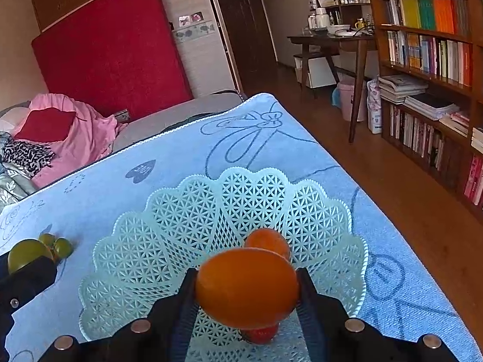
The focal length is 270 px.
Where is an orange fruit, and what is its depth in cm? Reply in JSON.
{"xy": [244, 287], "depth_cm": 10.0}
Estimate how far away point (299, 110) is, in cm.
248.7
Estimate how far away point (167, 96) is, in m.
2.875
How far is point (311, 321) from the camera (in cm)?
8.9
